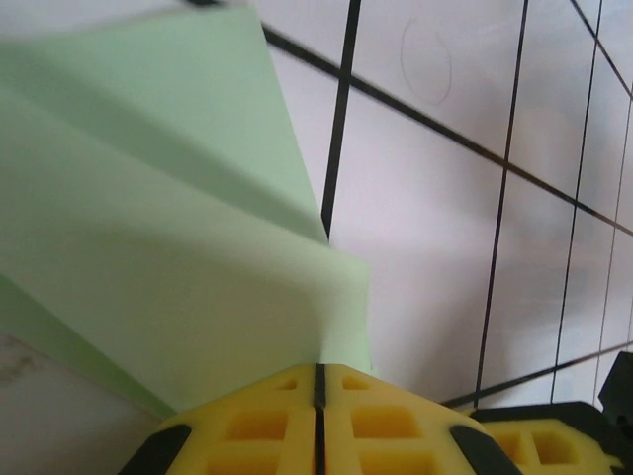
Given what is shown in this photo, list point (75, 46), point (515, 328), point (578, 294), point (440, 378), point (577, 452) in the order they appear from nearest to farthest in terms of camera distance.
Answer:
1. point (75, 46)
2. point (577, 452)
3. point (440, 378)
4. point (515, 328)
5. point (578, 294)

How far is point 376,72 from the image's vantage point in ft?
0.361

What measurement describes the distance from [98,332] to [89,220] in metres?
0.020

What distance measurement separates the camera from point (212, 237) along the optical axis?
8.2 centimetres

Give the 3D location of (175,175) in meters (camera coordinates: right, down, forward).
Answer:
(-0.027, -0.012, 0.076)

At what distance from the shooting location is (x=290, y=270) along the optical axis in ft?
0.314

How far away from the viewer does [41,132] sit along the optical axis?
0.061 metres

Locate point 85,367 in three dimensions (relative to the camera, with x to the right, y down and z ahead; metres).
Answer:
(-0.040, 0.022, 0.068)

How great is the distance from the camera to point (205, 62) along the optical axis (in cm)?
7.8

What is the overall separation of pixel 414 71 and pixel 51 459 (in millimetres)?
130

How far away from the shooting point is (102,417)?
0.231 ft

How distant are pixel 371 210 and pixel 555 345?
0.607 ft

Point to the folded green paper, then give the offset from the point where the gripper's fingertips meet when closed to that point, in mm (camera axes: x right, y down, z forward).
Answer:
[178,247], offset (-28, -33, -17)

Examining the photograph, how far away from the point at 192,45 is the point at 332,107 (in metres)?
0.038

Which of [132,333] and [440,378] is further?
[440,378]

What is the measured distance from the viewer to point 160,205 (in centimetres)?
7.4

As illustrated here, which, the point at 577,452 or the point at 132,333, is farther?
the point at 577,452

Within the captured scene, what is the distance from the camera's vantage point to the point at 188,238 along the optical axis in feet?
0.257
